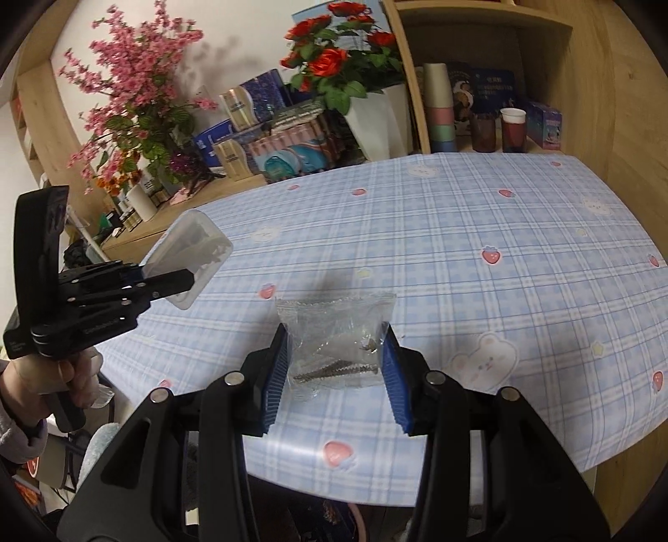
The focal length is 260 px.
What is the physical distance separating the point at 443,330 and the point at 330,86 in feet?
1.616

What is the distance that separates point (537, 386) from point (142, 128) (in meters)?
1.303

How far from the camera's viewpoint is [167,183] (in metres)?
1.111

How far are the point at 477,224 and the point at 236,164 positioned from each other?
0.815 metres

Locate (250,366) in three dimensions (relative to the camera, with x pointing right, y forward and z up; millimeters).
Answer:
(-30, 84, -36)

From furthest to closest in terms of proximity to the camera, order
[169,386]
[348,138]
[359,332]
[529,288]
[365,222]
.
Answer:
[348,138] > [365,222] > [169,386] > [529,288] > [359,332]

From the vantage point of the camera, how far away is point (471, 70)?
506mm

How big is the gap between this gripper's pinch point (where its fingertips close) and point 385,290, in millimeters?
172

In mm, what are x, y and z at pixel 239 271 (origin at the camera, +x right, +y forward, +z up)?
(-156, 404, -7)

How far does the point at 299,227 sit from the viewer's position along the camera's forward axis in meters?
0.443

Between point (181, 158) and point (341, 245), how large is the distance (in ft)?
3.249

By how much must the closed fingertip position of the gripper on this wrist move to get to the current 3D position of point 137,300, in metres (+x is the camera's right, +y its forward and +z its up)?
(-0.137, 0.009, 0.013)

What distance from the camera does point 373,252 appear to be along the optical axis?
0.342 metres

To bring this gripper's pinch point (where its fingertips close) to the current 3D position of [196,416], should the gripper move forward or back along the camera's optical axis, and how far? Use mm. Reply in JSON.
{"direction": "back", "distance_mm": 69}

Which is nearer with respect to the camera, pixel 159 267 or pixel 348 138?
pixel 159 267

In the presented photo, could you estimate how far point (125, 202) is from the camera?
124.4 cm

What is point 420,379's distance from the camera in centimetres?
7.5

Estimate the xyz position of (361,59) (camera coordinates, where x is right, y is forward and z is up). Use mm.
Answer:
(55, 397, 425)

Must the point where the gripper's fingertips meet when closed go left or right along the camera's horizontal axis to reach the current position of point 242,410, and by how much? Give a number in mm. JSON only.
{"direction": "left", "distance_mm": 28}

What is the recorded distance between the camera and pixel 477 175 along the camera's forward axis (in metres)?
0.406

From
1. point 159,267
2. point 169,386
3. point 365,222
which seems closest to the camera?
point 159,267

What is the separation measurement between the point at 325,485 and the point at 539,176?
1.899 ft

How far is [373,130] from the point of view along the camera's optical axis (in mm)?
524

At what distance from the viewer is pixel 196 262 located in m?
0.196

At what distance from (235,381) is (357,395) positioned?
0.563 ft

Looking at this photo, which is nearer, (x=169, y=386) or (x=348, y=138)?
(x=169, y=386)
